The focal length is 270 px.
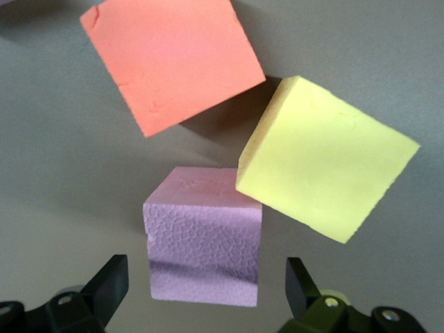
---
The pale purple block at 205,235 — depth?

5.3 inches

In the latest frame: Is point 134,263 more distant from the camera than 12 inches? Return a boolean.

False

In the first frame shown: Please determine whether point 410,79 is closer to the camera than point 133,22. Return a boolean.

False

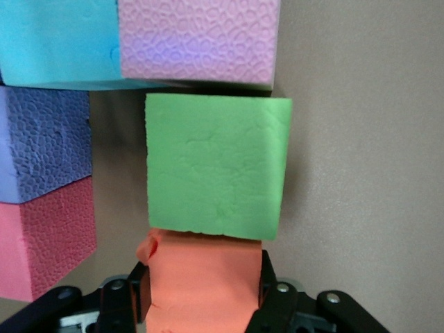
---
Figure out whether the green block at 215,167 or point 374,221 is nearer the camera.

The green block at 215,167

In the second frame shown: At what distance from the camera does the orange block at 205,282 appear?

5.0 inches

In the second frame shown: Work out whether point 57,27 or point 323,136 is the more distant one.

Point 323,136

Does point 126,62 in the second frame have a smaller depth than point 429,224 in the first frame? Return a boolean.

True

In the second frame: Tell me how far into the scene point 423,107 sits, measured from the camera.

5.7 inches

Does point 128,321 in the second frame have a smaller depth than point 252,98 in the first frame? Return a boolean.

True

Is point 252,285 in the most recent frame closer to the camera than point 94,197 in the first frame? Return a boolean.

True

